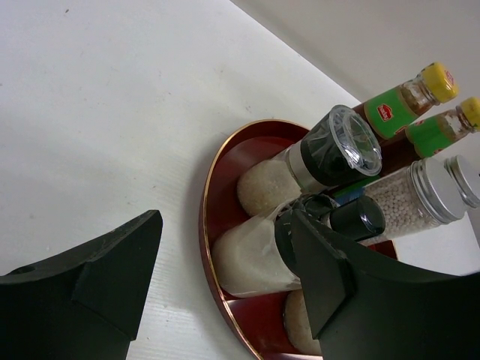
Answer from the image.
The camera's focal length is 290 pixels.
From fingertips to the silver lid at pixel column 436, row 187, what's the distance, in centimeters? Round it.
19 cm
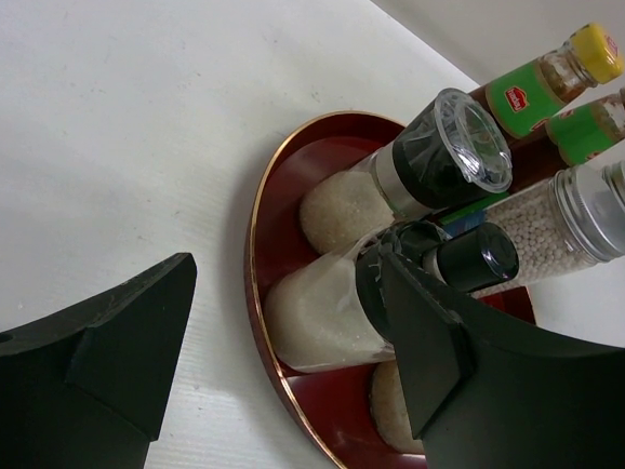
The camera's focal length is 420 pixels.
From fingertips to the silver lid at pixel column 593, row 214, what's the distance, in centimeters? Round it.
18 cm
